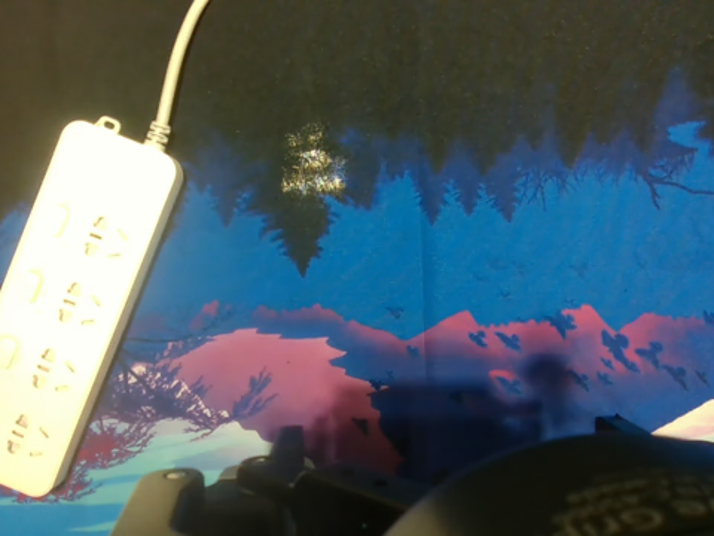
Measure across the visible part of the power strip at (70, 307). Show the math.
Actual span ≈ 7.4 cm
Edges: (5, 281), (124, 328)
Span in the image = √((124 - 5)² + (328 - 281)²) = 128 px
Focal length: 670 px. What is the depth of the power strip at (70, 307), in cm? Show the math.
Depth = focal length × actual span / span in the image = 670 × 7.4 / 128 = 38.7 cm
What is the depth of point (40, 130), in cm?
42.5
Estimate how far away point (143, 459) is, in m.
0.43
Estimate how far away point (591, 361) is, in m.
0.43
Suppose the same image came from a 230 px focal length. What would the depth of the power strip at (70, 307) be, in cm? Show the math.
Depth = focal length × actual span / span in the image = 230 × 7.4 / 128 = 13.3 cm
